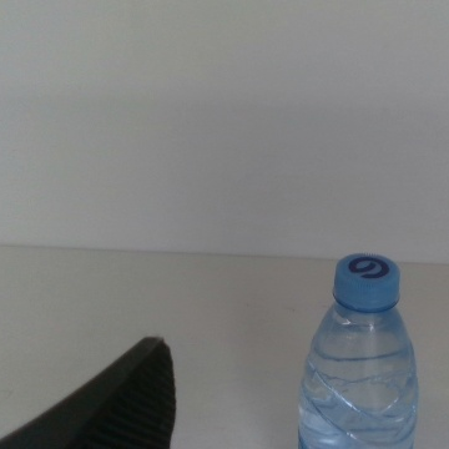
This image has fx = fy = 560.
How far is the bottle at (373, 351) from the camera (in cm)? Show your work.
Actual size ≈ 5.1 cm
Opposite edges: (309, 351), (413, 351)
Size in the image = 413 - 309 = 104 px
Depth = focal length · actual size / size in the image = 560 · 5.1 / 104 = 27.5 cm
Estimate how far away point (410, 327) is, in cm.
49.3
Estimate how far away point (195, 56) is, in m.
0.51
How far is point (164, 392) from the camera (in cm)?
10.9
